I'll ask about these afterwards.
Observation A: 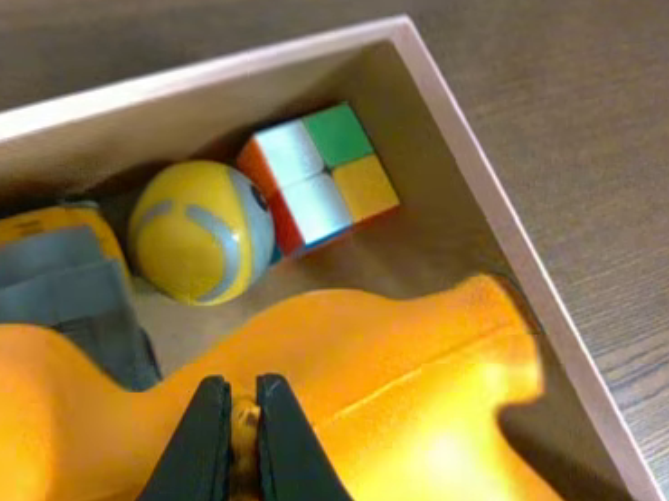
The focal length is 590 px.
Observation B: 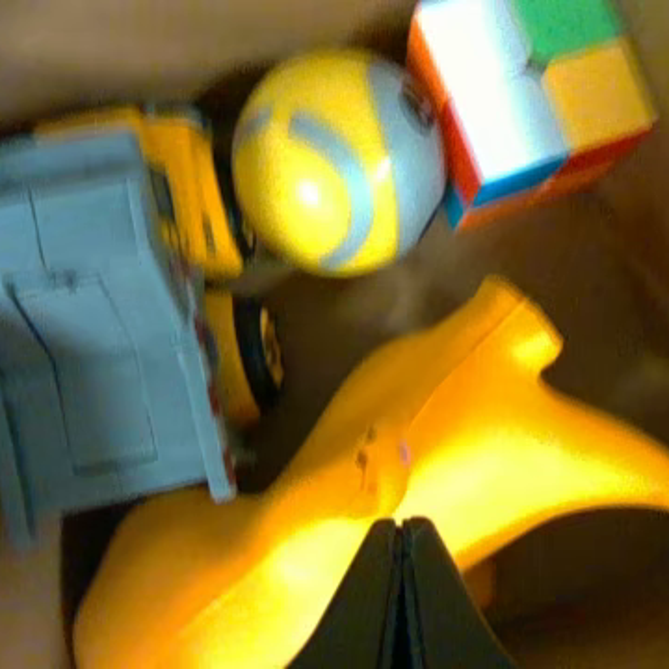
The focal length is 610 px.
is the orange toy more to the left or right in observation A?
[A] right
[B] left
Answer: [B]
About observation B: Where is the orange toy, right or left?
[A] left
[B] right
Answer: [B]
